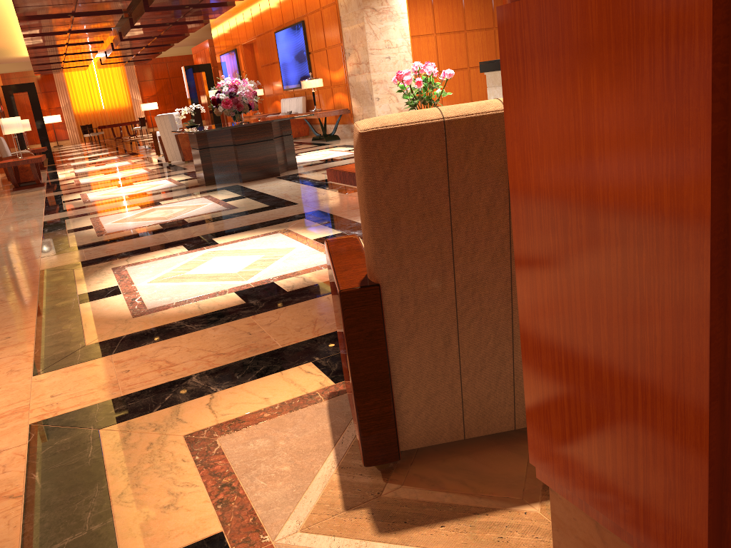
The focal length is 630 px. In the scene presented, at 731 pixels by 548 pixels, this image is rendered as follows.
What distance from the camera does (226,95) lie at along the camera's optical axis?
8.33 m

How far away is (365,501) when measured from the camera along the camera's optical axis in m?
1.64

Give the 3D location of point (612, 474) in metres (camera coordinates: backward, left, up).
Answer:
(-0.91, -0.36, -0.32)

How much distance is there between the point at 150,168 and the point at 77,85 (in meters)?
22.9

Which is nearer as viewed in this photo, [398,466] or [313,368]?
[398,466]

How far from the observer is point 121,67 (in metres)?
32.4

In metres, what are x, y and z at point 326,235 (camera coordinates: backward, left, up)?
(-4.69, 0.29, 0.10)

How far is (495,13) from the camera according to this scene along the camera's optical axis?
47.1ft

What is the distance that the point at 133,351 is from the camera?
289 cm

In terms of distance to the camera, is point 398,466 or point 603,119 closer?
point 603,119

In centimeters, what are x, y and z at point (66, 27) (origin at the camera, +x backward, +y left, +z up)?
(-1534, 725, 537)

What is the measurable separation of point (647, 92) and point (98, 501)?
69.6 inches

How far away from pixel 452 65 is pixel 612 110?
14.0 meters

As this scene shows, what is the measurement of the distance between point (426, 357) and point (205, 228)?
4.22m

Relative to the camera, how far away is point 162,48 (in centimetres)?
2354

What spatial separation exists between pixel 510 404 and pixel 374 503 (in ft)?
1.48

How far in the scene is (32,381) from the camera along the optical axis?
2707 mm

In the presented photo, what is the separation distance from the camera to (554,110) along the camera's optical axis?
2.80ft

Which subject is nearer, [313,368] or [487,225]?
[487,225]

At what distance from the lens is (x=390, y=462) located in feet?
5.64

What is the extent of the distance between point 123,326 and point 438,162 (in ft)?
7.77

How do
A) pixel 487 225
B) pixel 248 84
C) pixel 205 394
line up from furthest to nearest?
pixel 248 84 > pixel 205 394 > pixel 487 225

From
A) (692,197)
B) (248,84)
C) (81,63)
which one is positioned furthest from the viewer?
(81,63)
